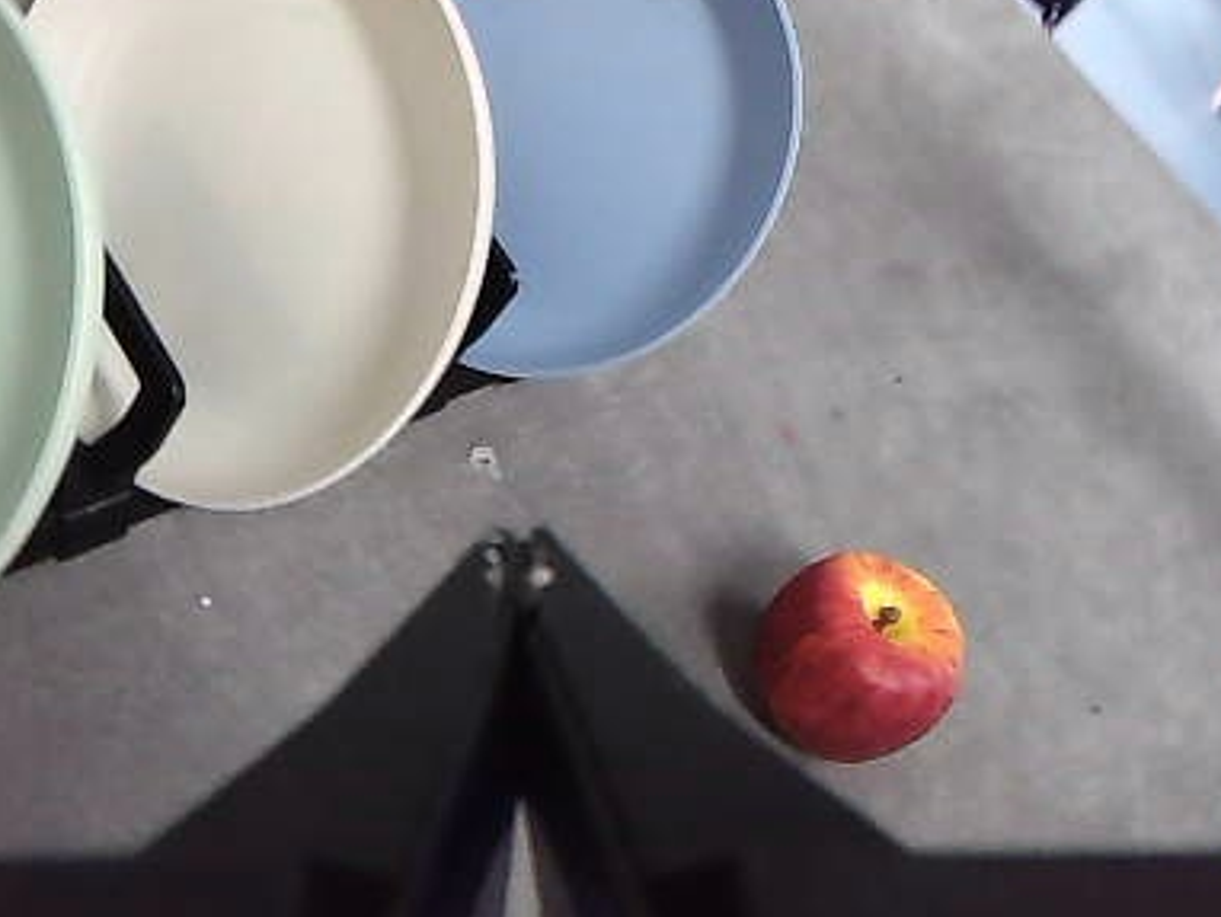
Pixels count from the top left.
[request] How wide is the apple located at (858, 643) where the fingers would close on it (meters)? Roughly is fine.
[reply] Probably around 0.08 meters.
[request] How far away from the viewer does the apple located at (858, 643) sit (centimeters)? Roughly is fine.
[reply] I'd estimate 51 centimeters.
